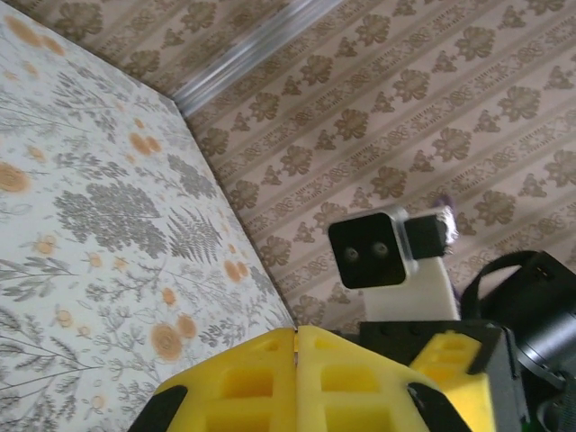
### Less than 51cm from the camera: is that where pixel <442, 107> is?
no

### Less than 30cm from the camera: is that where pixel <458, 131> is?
no

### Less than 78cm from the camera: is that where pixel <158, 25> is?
yes

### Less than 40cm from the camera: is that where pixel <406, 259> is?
yes

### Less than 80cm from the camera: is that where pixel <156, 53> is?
yes

